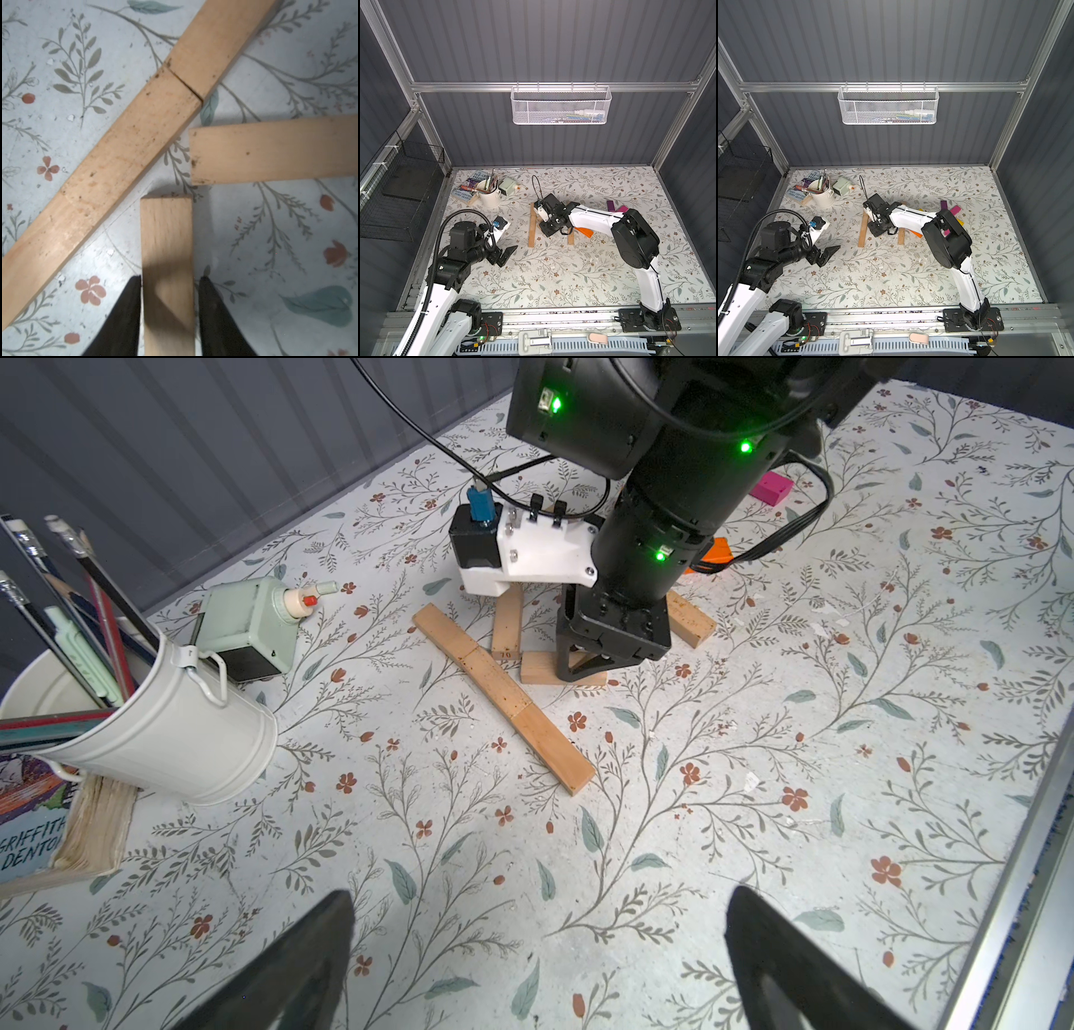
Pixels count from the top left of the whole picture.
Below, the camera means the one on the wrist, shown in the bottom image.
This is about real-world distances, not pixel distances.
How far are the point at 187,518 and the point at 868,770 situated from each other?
2.330 feet

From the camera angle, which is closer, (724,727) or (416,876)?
(416,876)

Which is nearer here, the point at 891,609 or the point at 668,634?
the point at 668,634

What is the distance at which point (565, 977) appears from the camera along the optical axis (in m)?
0.23

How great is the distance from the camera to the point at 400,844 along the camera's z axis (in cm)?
28.3

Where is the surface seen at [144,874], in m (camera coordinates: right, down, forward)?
(-0.302, 0.131, 0.289)

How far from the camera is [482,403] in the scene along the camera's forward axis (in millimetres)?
594

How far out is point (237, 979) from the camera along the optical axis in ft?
0.22

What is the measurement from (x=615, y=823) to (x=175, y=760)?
1.023 ft

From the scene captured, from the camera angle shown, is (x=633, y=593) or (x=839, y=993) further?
(x=633, y=593)

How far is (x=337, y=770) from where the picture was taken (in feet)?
1.03

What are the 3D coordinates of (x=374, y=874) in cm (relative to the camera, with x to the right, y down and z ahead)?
(-11.8, 12.4, 27.4)

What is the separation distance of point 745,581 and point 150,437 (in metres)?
0.61

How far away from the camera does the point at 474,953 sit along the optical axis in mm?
245

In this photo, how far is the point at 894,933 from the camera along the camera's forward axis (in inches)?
9.16

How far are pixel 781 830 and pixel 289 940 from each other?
0.970 feet

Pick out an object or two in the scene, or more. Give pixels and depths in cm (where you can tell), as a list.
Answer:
- orange block (718, 552)
- pink block (769, 487)
- floral table (755, 765): 28.7 cm

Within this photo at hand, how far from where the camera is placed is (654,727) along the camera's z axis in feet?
1.01
